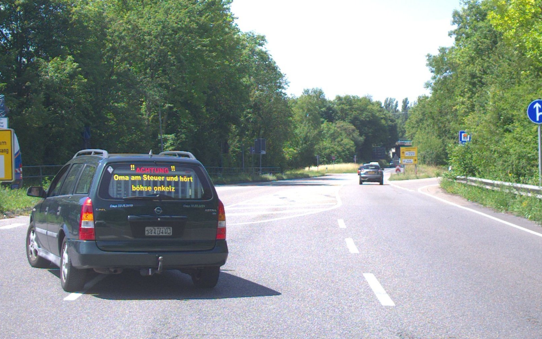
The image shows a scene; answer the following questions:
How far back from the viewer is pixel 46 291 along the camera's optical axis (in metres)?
12.1

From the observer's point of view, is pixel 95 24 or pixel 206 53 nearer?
pixel 95 24

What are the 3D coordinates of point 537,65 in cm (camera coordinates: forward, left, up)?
(4666, -1084, 419)

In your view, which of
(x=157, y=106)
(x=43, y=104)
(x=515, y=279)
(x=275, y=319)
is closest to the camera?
(x=275, y=319)

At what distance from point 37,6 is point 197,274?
52541mm

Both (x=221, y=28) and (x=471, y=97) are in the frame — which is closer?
(x=471, y=97)

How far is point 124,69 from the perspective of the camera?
70.5m

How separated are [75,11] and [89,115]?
620 cm

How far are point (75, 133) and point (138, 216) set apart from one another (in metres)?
50.3

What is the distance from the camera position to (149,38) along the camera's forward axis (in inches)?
3077

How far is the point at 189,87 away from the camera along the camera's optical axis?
73991 millimetres

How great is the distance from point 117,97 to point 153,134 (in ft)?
20.5

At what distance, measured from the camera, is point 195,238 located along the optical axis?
37.5 ft

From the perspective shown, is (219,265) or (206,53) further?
(206,53)

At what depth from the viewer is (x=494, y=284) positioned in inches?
518

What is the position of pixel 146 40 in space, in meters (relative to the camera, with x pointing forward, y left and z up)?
(73.48, 8.03, 8.20)

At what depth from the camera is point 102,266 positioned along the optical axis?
11.1m

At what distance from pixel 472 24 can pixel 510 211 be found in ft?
132

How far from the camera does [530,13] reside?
137ft

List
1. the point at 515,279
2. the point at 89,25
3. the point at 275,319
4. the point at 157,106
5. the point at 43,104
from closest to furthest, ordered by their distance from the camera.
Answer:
1. the point at 275,319
2. the point at 515,279
3. the point at 43,104
4. the point at 89,25
5. the point at 157,106

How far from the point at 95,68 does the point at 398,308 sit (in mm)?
52728

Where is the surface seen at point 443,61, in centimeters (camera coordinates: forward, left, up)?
(6668, -1005, 628)

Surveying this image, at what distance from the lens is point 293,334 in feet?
31.3
